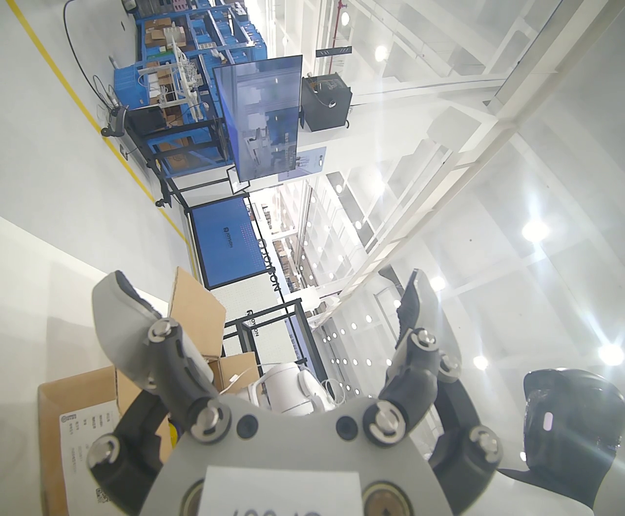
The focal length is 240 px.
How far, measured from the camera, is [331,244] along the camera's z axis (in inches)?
233.39

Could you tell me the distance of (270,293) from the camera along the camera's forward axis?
3.403 meters

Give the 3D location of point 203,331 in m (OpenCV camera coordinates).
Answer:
(-0.176, 0.128, 0.428)

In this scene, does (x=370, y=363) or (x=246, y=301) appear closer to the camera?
(x=246, y=301)

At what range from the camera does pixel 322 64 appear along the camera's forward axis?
338.5 cm

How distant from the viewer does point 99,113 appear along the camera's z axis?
1812 mm

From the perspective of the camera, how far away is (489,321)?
4039 mm

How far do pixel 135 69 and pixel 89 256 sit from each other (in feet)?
7.494

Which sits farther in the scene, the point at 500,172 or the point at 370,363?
the point at 370,363

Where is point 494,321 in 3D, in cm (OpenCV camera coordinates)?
(346.5, 105.1, 397.8)

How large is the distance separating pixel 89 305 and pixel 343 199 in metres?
5.157

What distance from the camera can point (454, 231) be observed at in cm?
431.6

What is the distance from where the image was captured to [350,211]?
5.243 m

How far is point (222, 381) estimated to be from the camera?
53.8cm

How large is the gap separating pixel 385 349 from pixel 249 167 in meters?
5.111

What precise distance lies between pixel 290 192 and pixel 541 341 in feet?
16.889

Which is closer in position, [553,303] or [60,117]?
[60,117]

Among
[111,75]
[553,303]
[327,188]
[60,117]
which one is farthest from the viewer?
[327,188]

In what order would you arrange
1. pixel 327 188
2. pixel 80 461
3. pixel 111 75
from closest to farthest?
pixel 80 461, pixel 111 75, pixel 327 188

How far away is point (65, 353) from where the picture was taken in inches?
12.34

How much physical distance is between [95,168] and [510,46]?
159.25 inches

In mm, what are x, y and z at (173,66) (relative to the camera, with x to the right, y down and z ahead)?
(-1404, -2194, 2480)

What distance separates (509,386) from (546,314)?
1.473 m
